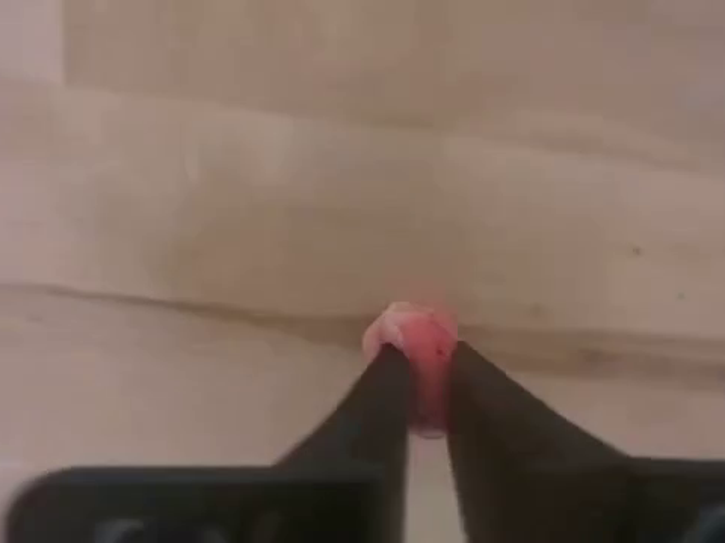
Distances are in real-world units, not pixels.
Input: What is the distance between the spot at pixel 629,186 and the spot at pixel 698,116, measured point to point?
Output: 2.3cm.
Input: What's the depth of the spot at pixel 399,231 in this frame?
Output: 12.5cm.
Input: Say the depth of the spot at pixel 413,344.
Output: 10.4cm.
Input: Can you tell me whether the spot at pixel 499,498 or the spot at pixel 629,186 is closer to the camera?
Output: The spot at pixel 499,498.
Input: Tell me if the spot at pixel 698,116 is beyond 20cm from the camera.
Output: No.
